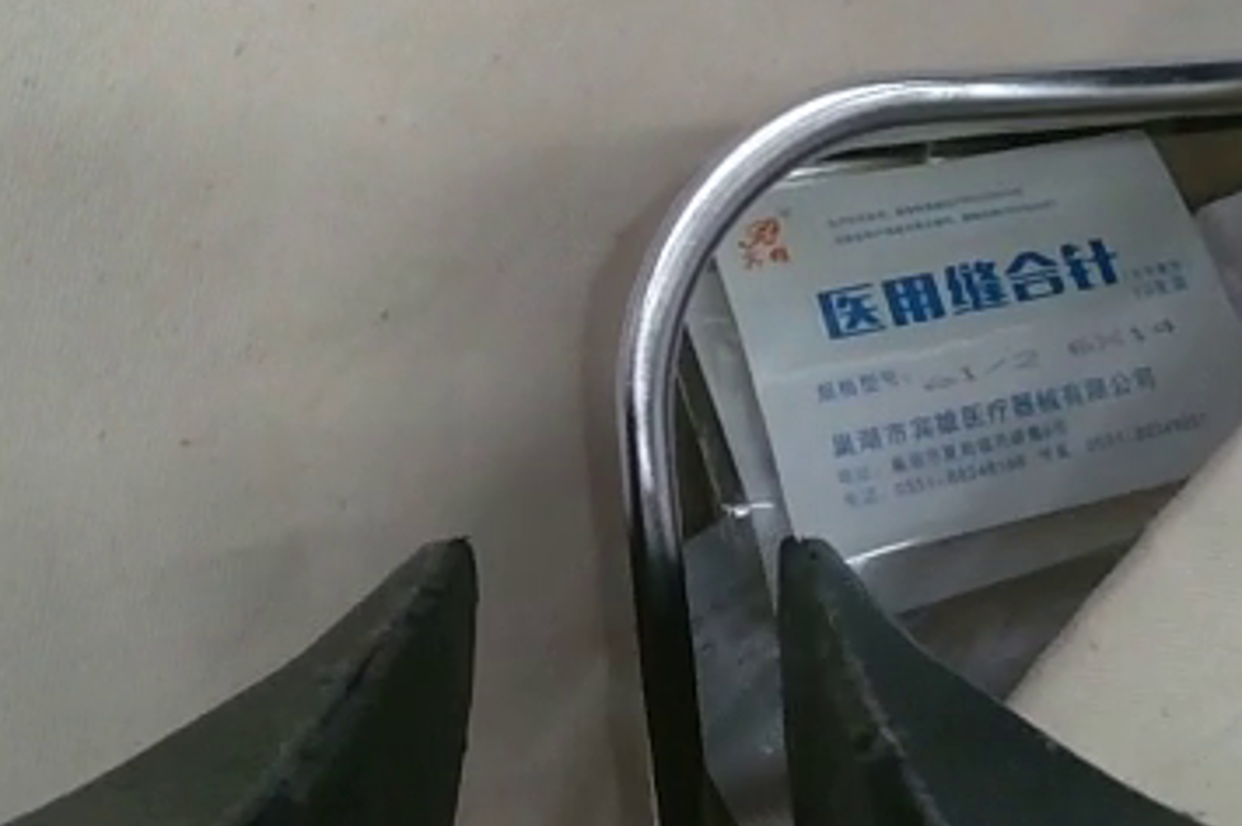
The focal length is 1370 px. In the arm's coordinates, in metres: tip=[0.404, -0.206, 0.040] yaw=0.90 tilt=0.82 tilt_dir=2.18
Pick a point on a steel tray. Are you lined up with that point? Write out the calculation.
Steel tray: at (659, 358)
Where the gripper would land if lowered straight down: (610, 542)
Gap right in the picture ≈ 0.005 m
Gap up in the picture ≈ 0.021 m
Picture right, in the arm's axes = (cos(yaw), sin(yaw)) = (cos(0.90), sin(0.90)) = (0.622, 0.783)
Picture up, in the arm's axes = (-sin(yaw), cos(yaw)) = (-0.783, 0.622)
Move = gap right · picture right + gap up · picture up = 0.005 · (0.622, 0.783) + 0.021 · (-0.783, 0.622) = (-0.013, 0.017) m
Goal = tip + move = (0.404, -0.206) + (-0.013, 0.017) = (0.391, -0.189) m
Length of the move = √((-0.013)² + 0.017²) = 0.021 m
Lined up (within 0.02 m)? 0.021 ≥ 0.02, so no
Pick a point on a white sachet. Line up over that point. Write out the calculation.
White sachet: at (981, 341)
Where the gripper would land if lowered straight down: (610, 542)
Gap right in the picture ≈ 0.043 m
Gap up in the picture ≈ 0.023 m
Picture right, in the arm's axes = (cos(yaw), sin(yaw)) = (cos(0.90), sin(0.90)) = (0.622, 0.783)
Picture up, in the arm's axes = (-sin(yaw), cos(yaw)) = (-0.783, 0.622)
Move = gap right · picture right + gap up · picture up = 0.043 · (0.622, 0.783) + 0.023 · (-0.783, 0.622) = (0.009, 0.048) m
Goal = tip + move = (0.404, -0.206) + (0.009, 0.048) = (0.413, -0.158) m
Length of the move = √(0.009² + 0.048²) = 0.049 m
Lined up before the move (within 0.02 m)? 0.049 ≥ 0.02, so no
